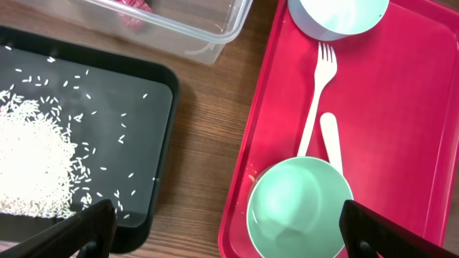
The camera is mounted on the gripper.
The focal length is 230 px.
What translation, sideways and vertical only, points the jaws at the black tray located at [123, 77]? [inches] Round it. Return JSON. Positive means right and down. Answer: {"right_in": -5, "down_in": 0}
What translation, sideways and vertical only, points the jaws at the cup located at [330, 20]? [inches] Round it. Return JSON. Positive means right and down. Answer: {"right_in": 5, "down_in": -3}
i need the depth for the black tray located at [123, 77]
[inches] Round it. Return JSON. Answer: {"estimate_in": 10}
